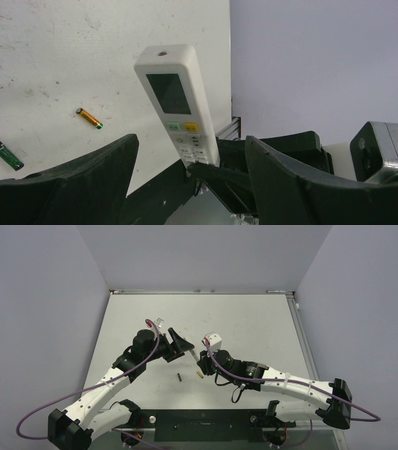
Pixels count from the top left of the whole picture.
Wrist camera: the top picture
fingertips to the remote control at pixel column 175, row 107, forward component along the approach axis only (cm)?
1.1cm
